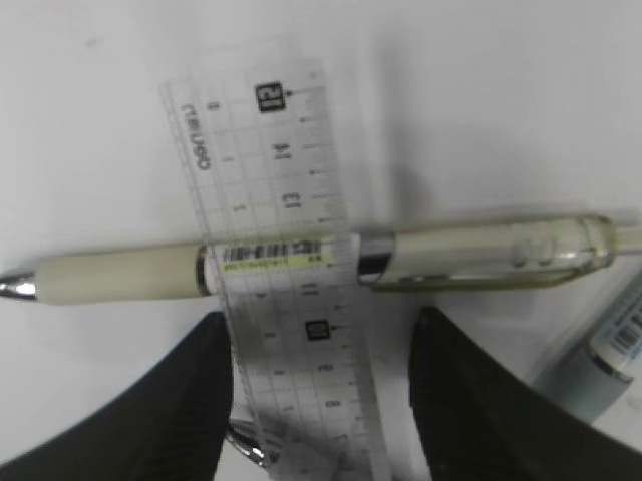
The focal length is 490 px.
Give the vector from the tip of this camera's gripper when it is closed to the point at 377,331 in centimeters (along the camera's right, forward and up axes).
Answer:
(1.4, -0.2, -0.1)

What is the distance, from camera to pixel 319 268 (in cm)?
10.1

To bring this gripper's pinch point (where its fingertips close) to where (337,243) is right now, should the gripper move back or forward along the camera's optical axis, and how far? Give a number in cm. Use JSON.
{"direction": "back", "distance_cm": 2.2}

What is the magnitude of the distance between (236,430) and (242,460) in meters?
0.016

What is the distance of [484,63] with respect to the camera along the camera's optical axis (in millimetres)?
93

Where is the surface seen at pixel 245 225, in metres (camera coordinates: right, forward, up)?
(-0.016, 0.100, -0.001)

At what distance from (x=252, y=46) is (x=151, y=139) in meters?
0.029

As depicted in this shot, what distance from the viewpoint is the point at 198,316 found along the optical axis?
121 millimetres

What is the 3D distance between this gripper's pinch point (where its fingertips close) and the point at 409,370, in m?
0.025

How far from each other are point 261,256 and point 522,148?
0.187 feet

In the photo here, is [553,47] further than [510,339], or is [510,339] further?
[510,339]

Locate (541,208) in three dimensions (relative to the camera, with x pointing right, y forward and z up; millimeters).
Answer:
(45, 103, 3)

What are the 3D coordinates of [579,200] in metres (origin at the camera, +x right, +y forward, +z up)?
(0.052, 0.101, 0.004)

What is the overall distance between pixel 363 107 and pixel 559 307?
0.209 feet

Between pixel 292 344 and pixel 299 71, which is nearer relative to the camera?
pixel 299 71

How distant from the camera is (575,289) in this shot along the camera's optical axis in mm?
111

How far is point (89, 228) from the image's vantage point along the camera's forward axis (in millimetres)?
114

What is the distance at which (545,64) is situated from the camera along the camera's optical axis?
9.3 centimetres

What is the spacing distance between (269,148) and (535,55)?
52mm

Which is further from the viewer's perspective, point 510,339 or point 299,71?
point 510,339

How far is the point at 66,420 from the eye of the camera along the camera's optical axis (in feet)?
0.459

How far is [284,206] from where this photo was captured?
0.317 feet

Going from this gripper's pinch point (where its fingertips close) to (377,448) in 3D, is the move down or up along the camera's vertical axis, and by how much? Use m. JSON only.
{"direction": "down", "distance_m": 0.029}

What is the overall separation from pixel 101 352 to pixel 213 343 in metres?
0.047

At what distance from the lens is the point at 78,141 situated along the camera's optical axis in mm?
106
